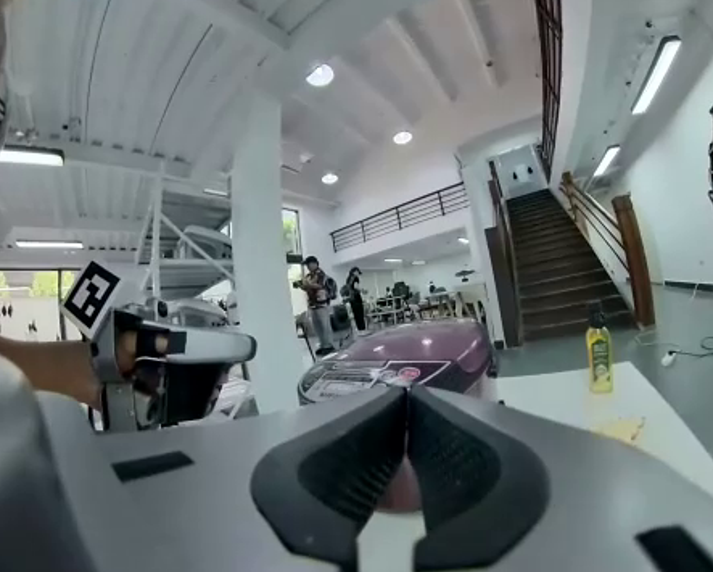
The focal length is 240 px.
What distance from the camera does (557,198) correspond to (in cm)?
397.9

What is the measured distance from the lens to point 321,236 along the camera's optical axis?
8.451 meters

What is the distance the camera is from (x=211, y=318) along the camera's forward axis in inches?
67.57

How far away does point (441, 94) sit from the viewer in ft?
18.332

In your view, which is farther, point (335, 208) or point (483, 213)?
point (335, 208)

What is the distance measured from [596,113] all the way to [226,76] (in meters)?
3.816

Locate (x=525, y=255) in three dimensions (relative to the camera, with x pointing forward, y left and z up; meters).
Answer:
(3.207, -2.633, 0.464)

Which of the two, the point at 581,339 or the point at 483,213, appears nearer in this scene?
the point at 581,339

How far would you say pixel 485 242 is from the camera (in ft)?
7.441

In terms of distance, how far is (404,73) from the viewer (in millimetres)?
4872

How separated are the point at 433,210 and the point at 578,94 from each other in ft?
17.605

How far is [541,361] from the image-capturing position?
1629mm

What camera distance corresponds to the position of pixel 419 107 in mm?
6102

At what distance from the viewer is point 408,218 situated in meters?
7.176

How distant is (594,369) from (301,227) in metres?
8.377

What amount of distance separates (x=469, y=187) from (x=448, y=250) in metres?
5.655

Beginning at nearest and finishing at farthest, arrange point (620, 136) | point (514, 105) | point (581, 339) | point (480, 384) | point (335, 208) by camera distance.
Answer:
point (480, 384) → point (581, 339) → point (620, 136) → point (514, 105) → point (335, 208)

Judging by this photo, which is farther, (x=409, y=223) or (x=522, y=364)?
(x=409, y=223)

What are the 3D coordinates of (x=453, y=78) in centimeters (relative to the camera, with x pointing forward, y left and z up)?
(499.7, -238.9, 575.2)

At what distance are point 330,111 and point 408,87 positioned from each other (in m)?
2.226

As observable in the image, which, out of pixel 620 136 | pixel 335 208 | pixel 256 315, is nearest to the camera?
pixel 256 315

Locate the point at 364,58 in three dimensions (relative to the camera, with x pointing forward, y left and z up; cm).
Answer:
(438.3, 8.1, 523.4)

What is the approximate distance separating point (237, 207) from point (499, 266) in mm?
2366
